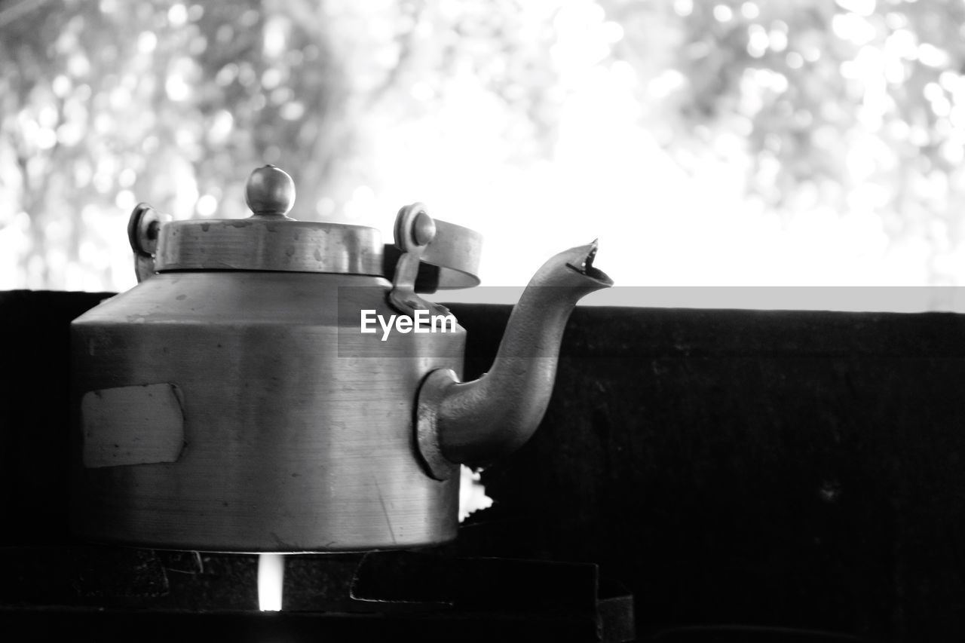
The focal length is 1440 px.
Input: Which is at less depth: the surface at 869,517 or the hinge bracket on kettle @ 410,260?
Output: The hinge bracket on kettle @ 410,260.
Input: Quick one: depth of the rectangular label on kettle @ 133,426?
Output: About 0.733 m.
Input: What distance separates the surface at 869,517 from the surface at 641,230?
Output: About 0.240 m.
Input: Can you tell how far the metal kettle @ 299,382 is from the camera?
Output: About 0.720 m.
Input: Guess how far the kettle spout is from the lens.
Output: About 0.737 m.
Input: If I'm looking through this camera, how far away is the surface at 641,230?
Output: About 0.977 m.
Input: What's the length of the vector from the kettle spout @ 510,374 to the rectangular label on kettle @ 133,426?
Output: About 0.195 m.
Input: Quick one: depth of the surface at 404,89?
Output: About 1.005 m.
